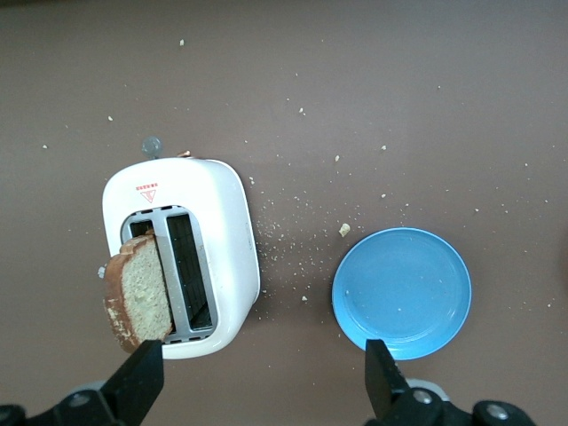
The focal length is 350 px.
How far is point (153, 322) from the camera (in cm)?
34.0
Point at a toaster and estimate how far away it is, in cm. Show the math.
Pixel: (190, 199)
Opposite edges: (164, 158), (203, 354)
Apparent span = √((203 - 164)² + (354 - 158)²) = 200 px
Physical span ≈ 21.7 cm
Distance = focal length · physical span / apparent span = 350 · 21.7 / 200 = 38.0 cm
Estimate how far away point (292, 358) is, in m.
0.54
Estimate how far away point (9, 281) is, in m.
0.56
